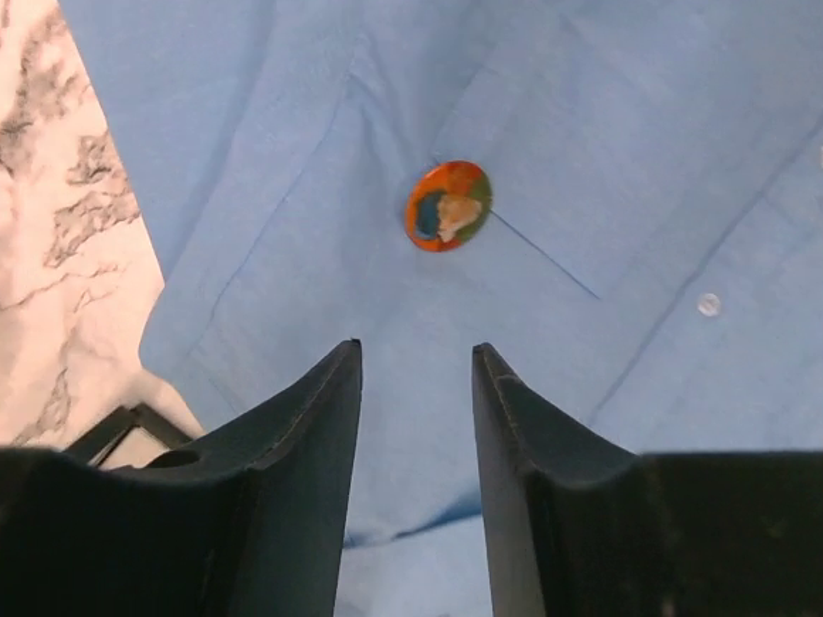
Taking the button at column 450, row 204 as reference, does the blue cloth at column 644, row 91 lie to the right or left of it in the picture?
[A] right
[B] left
[A] right
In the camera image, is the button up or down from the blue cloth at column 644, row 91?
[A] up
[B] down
[B] down
